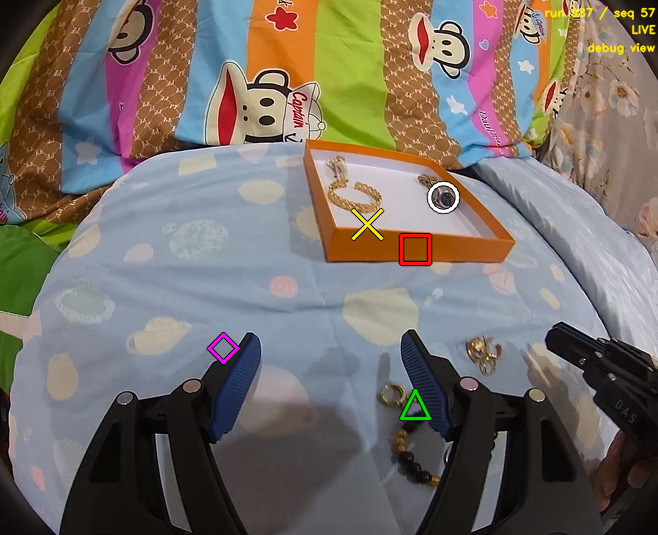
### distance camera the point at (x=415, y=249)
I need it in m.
Roughly 0.200 m.

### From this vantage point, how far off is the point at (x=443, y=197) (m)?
Roughly 0.300 m.

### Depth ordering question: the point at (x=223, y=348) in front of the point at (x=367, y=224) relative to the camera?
Yes.

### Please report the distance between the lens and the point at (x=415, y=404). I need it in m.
Roughly 0.127 m.

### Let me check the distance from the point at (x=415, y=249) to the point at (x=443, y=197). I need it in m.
Roughly 0.148 m.

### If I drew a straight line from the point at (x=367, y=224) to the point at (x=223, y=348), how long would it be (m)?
Roughly 0.169 m.

